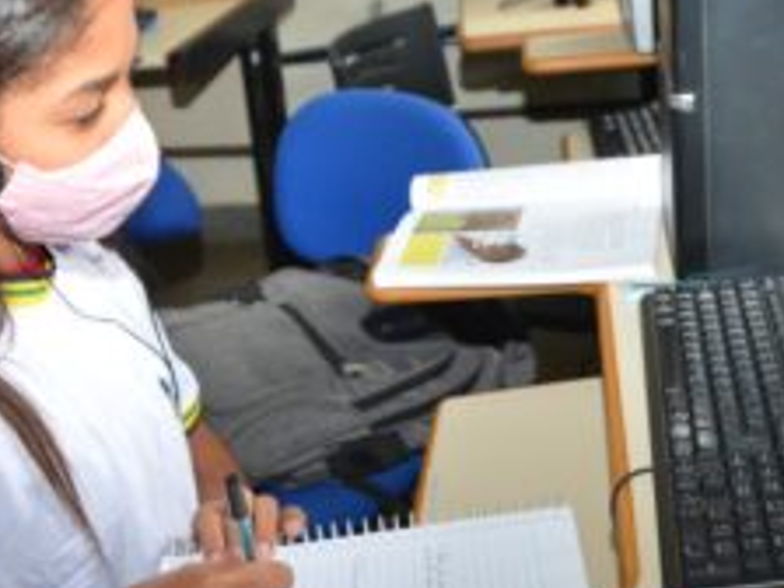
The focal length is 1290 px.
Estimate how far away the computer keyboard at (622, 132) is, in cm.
209.3
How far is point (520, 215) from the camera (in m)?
1.566
